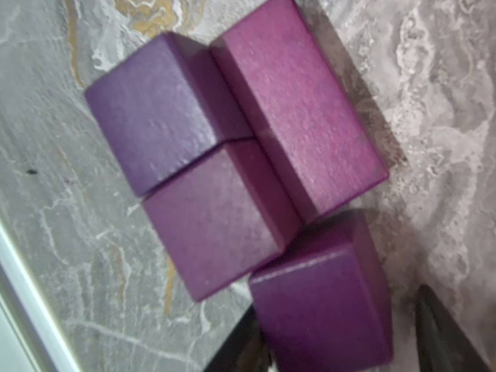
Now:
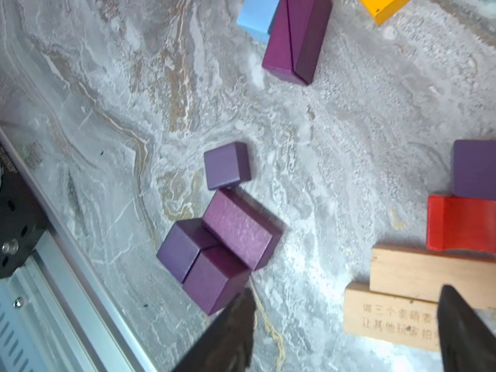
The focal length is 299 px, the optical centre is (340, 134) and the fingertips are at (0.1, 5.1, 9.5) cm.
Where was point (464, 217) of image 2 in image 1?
out of view
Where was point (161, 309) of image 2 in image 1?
[67, 192]
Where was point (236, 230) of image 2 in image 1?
[294, 110]
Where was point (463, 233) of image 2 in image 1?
out of view
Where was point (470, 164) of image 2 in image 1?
out of view
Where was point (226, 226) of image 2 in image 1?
[271, 91]
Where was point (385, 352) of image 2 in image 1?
out of view
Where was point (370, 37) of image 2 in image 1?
out of view
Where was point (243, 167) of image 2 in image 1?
out of view
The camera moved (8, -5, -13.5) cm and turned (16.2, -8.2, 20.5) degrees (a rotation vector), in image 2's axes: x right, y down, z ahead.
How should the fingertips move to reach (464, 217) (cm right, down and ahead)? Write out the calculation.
Match in image 1: out of view, so can't triangulate
Estimated depth ≈ 17.6 cm
Right of the camera ≈ 7.3 cm
Down from the camera ≈ 4.5 cm
From the fingertips = (right, down, depth) - fingertips = (7.3, 4.5, 17.6) - (0.1, 5.1, 9.5) = (7.2, -0.6, 8.1) cm
Would closing now pinch that exact spot? no
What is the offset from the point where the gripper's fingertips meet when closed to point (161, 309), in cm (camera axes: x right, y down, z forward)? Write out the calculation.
Match in image 1: (67, 192)
Lens distortion: small, but non-square pixels can throw off triangulation
Estimated depth ≈ 24.8 cm
Right of the camera ≈ -14.9 cm
Down from the camera ≈ 13.6 cm
From the fingertips = (right, down, depth) - fingertips = (-14.9, 13.6, 24.8) - (0.1, 5.1, 9.5) = (-15.0, 8.5, 15.3) cm
Would closing now pinch that exact spot? no
